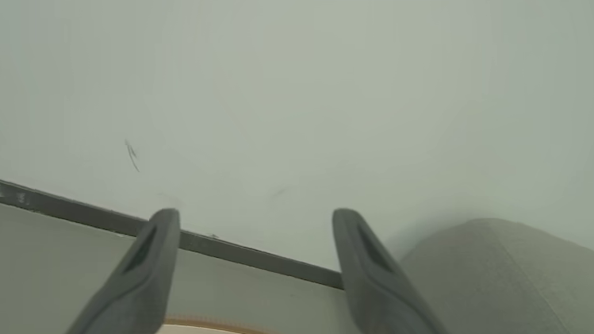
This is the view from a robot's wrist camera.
Where along the depth axis is point (44, 187), counting from the camera? Use a full sentence. Answer: Relative to the camera, point (44, 187) sits at a depth of 618mm.
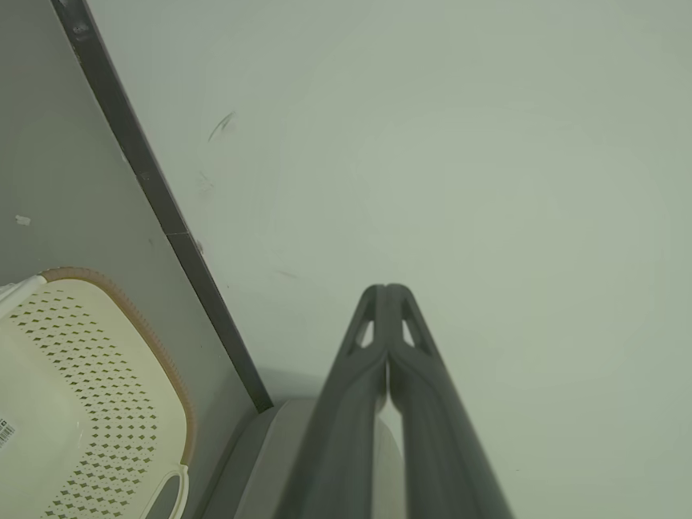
Where along the depth axis is point (685, 203), counting from the camera? Use a full sentence. Answer: Relative to the camera, point (685, 203) sits at a depth of 464mm.
